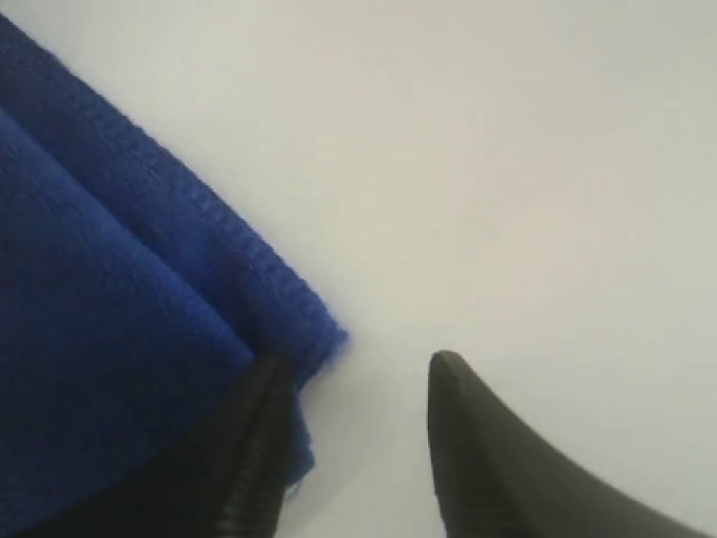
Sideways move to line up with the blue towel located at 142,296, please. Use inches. Left 2.1in.
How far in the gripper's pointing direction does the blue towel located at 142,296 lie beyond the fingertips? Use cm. 2.7cm.
